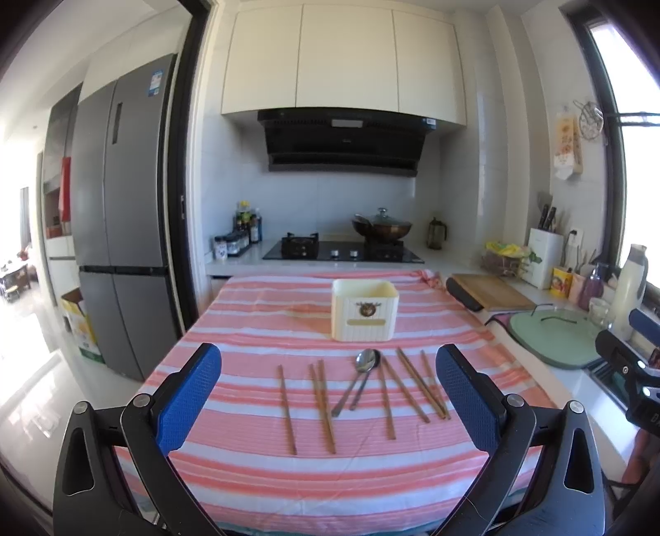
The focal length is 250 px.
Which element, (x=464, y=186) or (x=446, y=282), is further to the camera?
(x=464, y=186)

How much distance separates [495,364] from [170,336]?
1.353 metres

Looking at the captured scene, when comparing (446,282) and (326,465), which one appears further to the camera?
(446,282)

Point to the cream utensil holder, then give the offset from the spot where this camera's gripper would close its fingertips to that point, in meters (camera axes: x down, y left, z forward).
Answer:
(364,310), offset (0.053, -0.089, 0.470)

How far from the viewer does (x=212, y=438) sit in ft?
1.047

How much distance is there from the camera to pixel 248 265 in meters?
1.054

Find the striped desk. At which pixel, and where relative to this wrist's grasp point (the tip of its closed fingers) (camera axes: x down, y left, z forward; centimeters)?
(256, 474), offset (25.0, 10.0, 13.6)

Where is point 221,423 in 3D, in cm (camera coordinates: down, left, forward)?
(25.7, 18.2, 35.4)

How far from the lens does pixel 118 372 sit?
1.224 m

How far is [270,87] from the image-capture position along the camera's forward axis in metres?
0.985

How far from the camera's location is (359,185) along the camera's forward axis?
150.6cm

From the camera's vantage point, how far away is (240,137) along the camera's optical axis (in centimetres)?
134.2

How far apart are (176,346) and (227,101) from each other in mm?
1153

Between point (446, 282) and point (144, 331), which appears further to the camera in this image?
point (144, 331)

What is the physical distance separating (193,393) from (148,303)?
1.287 m

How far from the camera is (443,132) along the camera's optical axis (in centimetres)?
123.4

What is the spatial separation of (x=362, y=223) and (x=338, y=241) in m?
0.373

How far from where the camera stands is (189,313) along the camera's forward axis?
104.2 centimetres

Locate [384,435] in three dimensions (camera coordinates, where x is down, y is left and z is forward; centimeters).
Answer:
(26.5, -9.3, 34.9)
